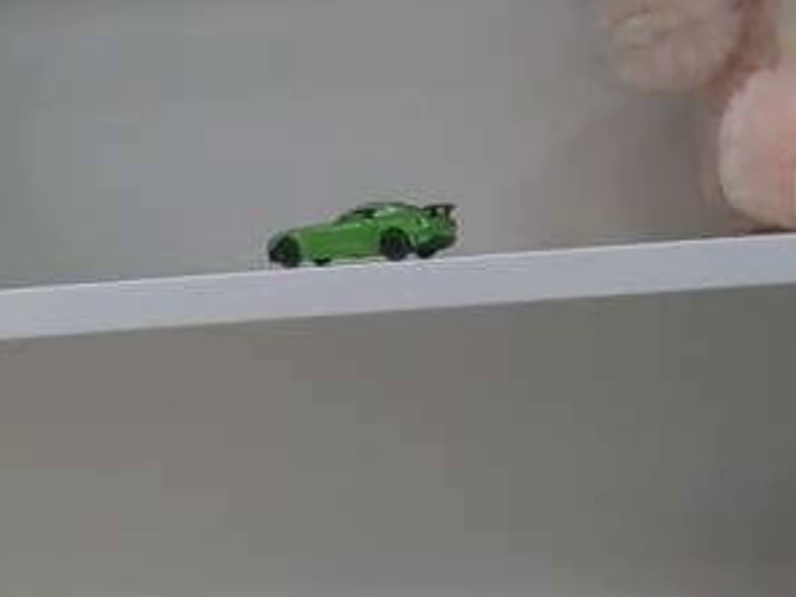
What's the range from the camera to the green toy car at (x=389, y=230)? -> Around 17.2 inches.
